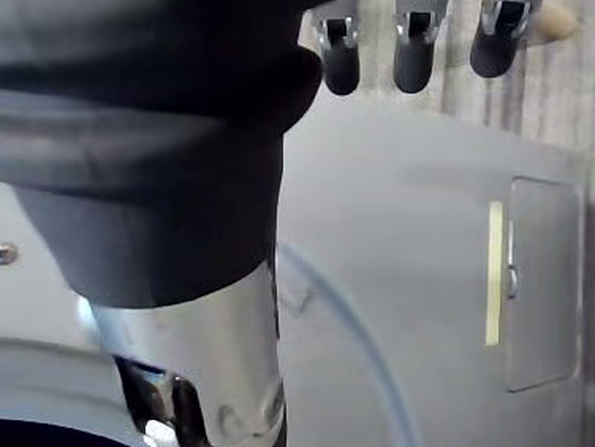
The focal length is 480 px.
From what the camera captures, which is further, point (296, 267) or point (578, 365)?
point (578, 365)

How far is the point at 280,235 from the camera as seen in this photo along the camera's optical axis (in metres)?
0.218

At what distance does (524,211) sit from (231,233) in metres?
0.315

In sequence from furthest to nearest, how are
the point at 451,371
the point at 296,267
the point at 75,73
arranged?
the point at 451,371 → the point at 296,267 → the point at 75,73

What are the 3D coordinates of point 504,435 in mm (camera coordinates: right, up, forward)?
(138, -140, 316)

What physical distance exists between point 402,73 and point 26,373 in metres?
0.163

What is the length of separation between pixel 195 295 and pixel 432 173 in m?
0.228

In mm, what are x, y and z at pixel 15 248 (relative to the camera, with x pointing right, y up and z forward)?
(-91, -7, 166)

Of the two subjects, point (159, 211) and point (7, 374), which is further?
point (7, 374)

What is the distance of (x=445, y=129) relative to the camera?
11.17 inches

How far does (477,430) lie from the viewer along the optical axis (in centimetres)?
30.0

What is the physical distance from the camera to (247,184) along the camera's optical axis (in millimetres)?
66

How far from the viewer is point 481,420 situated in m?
0.302

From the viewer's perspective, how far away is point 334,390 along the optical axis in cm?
23.9

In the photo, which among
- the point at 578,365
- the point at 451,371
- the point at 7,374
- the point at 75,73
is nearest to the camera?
the point at 75,73

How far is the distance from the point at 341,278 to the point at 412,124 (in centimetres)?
10.0

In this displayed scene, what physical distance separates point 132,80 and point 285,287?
0.176 metres

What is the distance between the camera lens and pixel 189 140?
57 mm

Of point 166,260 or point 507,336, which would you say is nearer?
point 166,260

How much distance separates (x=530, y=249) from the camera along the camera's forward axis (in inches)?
13.24

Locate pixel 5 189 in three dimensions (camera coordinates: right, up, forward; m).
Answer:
(-0.092, 0.011, 0.160)

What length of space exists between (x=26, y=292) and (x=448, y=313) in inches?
8.51

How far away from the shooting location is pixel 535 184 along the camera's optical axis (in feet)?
1.122
